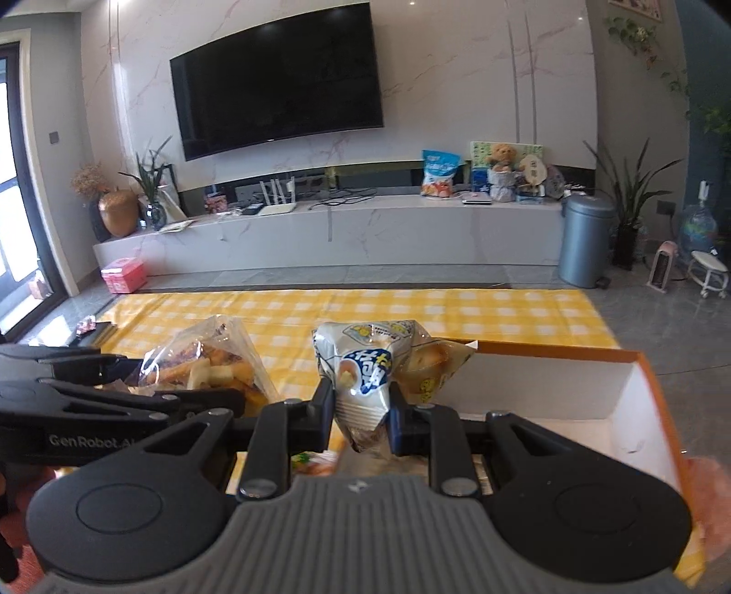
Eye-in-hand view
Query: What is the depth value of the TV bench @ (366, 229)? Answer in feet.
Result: 5.5
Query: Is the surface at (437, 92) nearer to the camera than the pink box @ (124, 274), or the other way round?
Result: surface at (437, 92)
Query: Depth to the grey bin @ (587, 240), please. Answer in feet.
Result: 4.2
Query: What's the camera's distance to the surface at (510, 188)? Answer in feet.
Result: 5.0
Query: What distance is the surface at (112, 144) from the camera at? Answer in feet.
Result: 6.1
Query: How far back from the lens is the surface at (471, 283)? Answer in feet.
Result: 5.0
